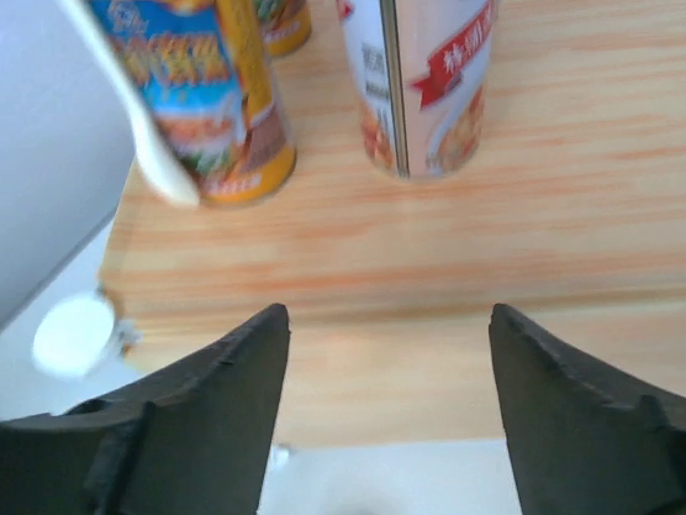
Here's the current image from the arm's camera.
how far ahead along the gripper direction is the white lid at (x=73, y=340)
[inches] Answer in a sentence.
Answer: The gripper's remaining advance to be level with the white lid at (x=73, y=340) is 0.9 inches.
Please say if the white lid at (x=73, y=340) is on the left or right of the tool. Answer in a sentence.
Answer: With the gripper as reference, the white lid at (x=73, y=340) sits to the left.
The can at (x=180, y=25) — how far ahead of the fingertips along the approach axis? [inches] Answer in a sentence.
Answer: The gripper's remaining advance to be level with the can at (x=180, y=25) is 3.4 inches.
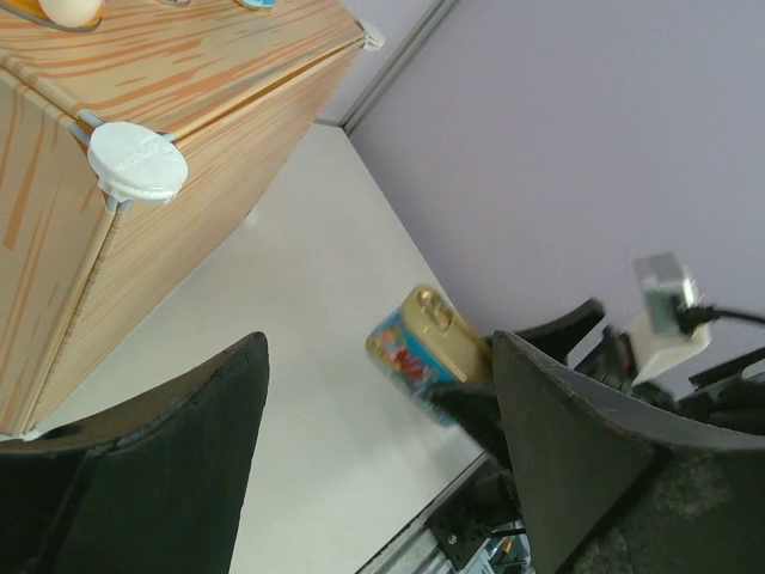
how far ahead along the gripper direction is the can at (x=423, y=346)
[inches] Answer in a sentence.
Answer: The gripper's remaining advance to be level with the can at (x=423, y=346) is 3.7 inches.
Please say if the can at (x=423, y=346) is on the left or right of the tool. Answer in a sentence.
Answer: With the gripper as reference, the can at (x=423, y=346) sits to the right.
